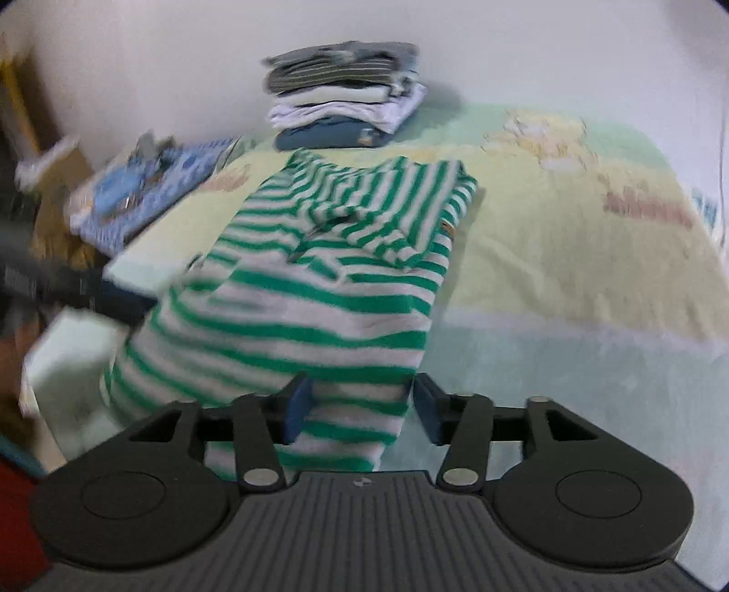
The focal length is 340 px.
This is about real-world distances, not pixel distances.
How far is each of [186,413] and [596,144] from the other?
580 millimetres

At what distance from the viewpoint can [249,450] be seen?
6.6 centimetres

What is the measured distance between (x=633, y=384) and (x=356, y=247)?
0.22 m

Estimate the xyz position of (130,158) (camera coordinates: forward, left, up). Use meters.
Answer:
(0.914, 0.813, 0.476)

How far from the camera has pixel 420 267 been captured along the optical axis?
23.6cm

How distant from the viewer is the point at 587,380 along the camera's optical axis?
0.559ft

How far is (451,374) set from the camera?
198mm

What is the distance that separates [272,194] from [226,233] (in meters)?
0.06

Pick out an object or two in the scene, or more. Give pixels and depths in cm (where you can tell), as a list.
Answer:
- green-and-white striped hoodie (314, 291)
- bed (569, 255): 24.8 cm

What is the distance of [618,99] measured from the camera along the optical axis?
1.365ft

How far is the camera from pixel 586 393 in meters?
0.17

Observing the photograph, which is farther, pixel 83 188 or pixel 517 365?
pixel 83 188

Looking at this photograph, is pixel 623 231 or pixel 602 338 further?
pixel 623 231

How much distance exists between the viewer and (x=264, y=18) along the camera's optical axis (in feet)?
1.89

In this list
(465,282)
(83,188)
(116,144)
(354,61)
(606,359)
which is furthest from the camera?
(116,144)

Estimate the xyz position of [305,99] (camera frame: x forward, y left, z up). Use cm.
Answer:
(49.2, 9.6, 32.3)

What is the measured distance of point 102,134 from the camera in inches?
44.72

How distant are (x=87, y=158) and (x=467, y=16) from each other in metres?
1.39
